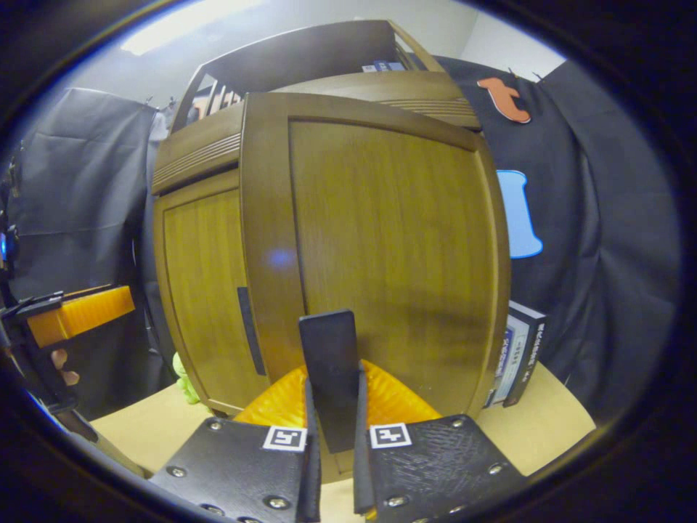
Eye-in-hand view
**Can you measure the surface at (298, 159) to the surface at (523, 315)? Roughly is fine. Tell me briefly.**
It's about 503 mm.

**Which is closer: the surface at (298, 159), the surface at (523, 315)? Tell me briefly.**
The surface at (298, 159) is in front.

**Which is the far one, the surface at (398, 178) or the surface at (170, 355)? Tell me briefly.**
The surface at (170, 355), it's more distant.

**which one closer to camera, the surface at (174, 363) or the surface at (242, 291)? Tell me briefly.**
Looks like the surface at (242, 291).

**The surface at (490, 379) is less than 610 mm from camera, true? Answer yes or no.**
yes

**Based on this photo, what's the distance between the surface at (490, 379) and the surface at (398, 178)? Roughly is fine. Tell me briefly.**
Around 344 mm, point to point.

